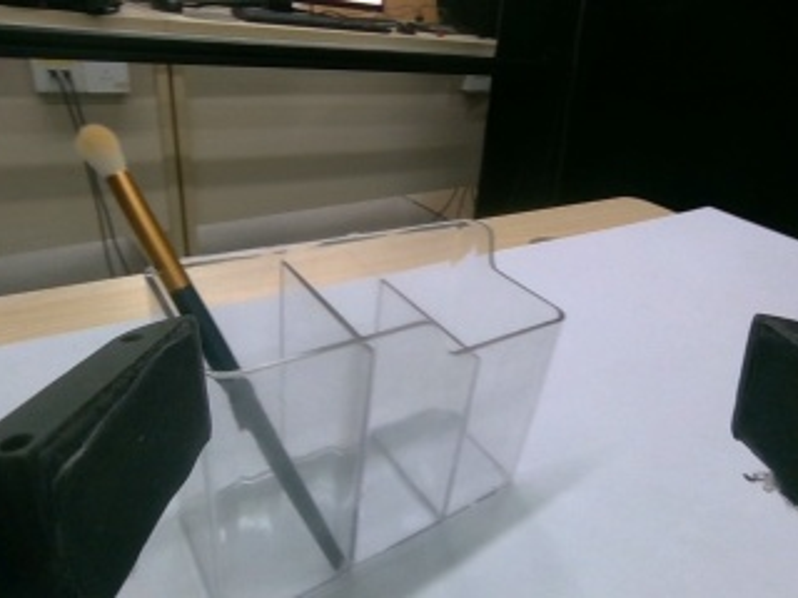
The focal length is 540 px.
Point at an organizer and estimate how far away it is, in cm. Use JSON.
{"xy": [392, 342], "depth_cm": 14.5}
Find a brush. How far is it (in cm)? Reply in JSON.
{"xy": [98, 145], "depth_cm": 14.2}
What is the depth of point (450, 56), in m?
1.239
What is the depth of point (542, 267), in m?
0.443
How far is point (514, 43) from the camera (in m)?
1.359
